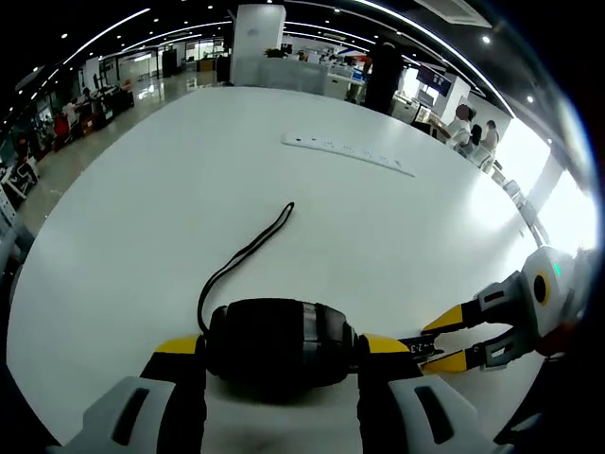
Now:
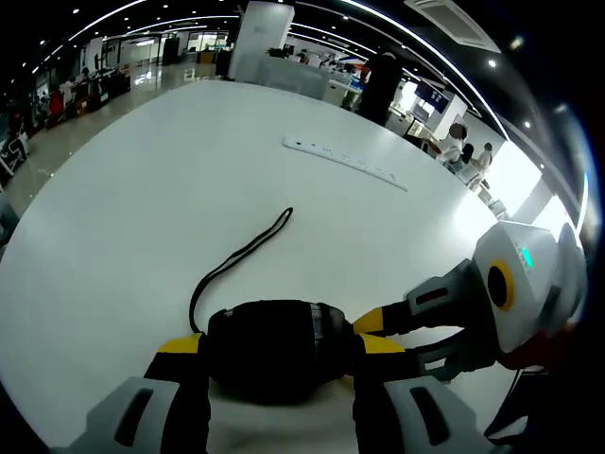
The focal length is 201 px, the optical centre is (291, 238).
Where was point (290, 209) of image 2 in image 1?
[292, 204]
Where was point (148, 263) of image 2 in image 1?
[156, 268]
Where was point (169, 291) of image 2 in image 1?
[176, 294]
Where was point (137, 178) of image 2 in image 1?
[144, 189]
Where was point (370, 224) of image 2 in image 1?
[378, 214]
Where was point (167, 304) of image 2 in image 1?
[175, 305]
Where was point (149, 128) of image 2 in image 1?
[153, 140]
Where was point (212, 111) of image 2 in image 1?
[213, 117]
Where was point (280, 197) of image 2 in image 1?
[283, 194]
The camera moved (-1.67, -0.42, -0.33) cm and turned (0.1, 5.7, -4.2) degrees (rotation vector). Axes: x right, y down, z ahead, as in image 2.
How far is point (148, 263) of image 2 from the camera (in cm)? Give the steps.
In image 1: (156, 268)
Lens distortion: too large to triangulate
Depth ≈ 16.1 cm
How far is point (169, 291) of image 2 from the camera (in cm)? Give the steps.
In image 1: (176, 294)
Lens distortion: too large to triangulate
Depth ≈ 15.3 cm
